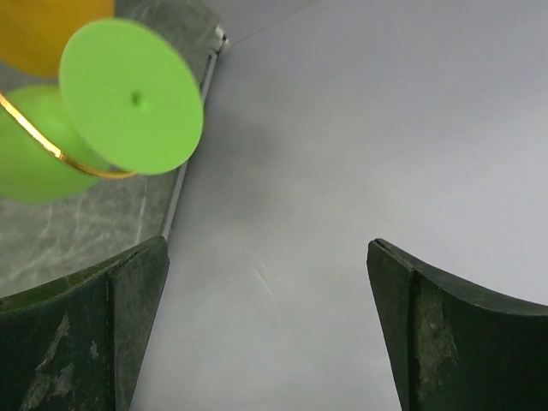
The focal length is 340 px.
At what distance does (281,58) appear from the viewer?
1.891 feet

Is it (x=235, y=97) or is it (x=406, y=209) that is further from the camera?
(x=235, y=97)

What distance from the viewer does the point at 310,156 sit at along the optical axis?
46.0 cm

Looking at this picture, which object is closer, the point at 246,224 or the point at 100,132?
the point at 100,132

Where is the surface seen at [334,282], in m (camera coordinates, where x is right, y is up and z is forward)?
(0.060, -0.089, 0.376)

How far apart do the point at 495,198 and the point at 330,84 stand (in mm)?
274

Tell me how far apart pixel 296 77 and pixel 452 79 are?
0.793ft

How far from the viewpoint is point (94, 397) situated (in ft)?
0.289

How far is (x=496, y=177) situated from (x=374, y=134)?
14.4cm

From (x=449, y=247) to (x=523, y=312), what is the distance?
27.6cm

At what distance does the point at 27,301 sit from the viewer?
0.240ft

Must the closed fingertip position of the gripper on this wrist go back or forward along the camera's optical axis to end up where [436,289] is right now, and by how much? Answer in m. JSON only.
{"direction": "back", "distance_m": 0.061}

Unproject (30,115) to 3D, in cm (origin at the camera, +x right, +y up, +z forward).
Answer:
(-14.7, 5.2, 19.6)

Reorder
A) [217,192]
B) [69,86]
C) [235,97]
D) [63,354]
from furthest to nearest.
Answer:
[235,97], [217,192], [69,86], [63,354]

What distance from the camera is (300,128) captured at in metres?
0.490

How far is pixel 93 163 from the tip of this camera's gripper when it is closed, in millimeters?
95

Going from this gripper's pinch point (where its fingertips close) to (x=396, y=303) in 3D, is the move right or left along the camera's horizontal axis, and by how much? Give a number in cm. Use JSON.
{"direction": "right", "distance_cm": 4.3}

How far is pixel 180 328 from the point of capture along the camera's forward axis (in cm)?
51.0

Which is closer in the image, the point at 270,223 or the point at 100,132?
the point at 100,132

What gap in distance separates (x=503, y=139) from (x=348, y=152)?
166mm

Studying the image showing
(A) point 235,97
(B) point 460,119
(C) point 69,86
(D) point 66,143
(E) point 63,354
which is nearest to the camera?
(E) point 63,354

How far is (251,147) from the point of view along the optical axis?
544 millimetres

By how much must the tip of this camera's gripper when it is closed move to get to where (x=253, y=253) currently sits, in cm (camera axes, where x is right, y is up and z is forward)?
(-3.5, -5.4, 31.8)

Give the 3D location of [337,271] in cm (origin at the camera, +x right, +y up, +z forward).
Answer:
(6.4, -7.7, 37.8)

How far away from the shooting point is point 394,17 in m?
0.448

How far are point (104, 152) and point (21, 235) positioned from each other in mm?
350

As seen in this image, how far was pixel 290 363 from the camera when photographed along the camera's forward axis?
37.6 cm
